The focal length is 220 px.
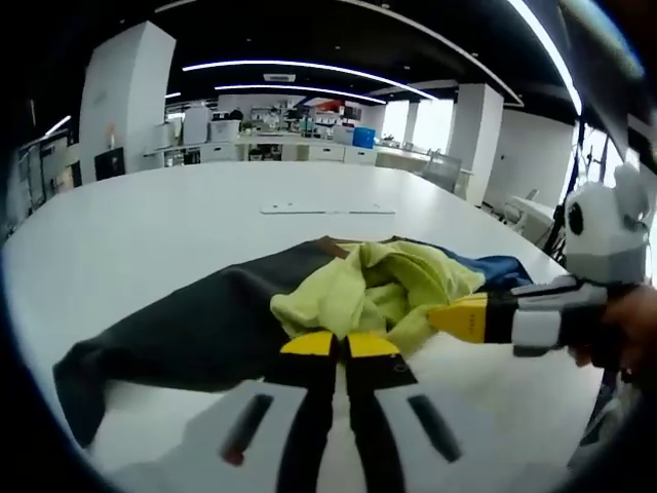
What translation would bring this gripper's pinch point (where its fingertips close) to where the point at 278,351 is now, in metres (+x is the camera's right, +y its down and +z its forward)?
(-0.046, 0.041, 0.033)

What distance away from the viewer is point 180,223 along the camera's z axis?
0.326 metres

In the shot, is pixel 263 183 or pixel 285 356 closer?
pixel 285 356

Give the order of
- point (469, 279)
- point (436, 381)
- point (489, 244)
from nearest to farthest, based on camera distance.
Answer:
point (436, 381) < point (469, 279) < point (489, 244)

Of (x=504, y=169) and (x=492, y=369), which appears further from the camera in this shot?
(x=504, y=169)

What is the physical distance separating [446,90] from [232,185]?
6.155 meters

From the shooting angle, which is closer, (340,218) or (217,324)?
(217,324)

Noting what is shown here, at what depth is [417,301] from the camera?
6.40 inches

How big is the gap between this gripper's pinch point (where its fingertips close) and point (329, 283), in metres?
0.033

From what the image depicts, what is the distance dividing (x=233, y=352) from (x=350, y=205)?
40.3cm

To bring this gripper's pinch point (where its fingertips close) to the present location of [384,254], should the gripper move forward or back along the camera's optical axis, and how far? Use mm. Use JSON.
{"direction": "forward", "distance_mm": 49}

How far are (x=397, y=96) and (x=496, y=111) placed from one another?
3.594 m

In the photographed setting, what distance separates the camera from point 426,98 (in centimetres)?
494.6

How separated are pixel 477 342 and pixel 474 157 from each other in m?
4.558

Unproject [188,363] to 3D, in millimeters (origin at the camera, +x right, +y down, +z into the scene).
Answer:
(-122, 100, 124)

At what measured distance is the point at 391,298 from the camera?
0.542 feet

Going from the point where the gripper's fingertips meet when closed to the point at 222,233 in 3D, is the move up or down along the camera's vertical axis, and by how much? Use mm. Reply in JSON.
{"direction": "up", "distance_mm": 62}

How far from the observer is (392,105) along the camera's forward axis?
19.705 ft

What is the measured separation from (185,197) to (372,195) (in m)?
0.499

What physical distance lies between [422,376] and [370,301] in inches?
3.50

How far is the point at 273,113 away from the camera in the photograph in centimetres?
517.2

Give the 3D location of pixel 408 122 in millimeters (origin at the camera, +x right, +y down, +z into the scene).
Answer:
(2216, -3693, 5811)

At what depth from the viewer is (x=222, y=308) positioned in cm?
18.5

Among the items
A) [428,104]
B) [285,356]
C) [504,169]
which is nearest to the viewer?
[285,356]

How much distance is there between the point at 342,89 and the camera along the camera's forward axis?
226.15 inches

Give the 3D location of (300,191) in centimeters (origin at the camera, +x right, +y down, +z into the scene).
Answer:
(-9.5, -12.6, 54.0)

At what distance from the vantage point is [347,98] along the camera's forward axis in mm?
5974
